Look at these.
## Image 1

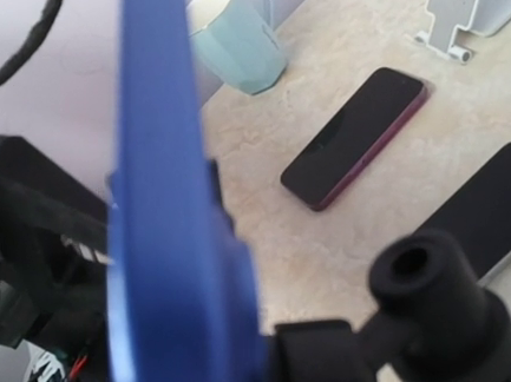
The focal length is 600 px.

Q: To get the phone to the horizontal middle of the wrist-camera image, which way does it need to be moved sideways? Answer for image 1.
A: left
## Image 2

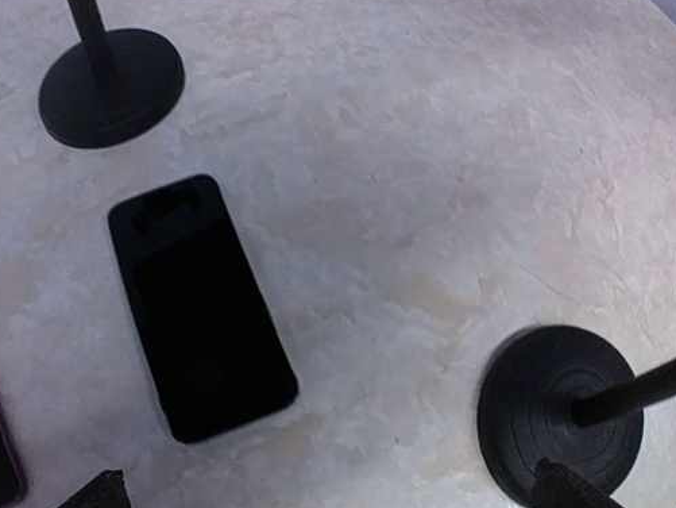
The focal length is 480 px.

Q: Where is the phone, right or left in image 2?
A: left
